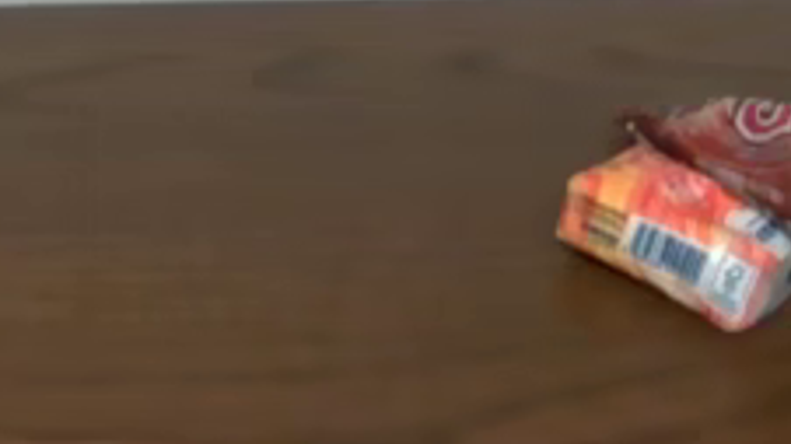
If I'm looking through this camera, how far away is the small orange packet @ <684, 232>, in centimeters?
38 centimeters.

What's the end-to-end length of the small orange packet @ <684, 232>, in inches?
3 inches.

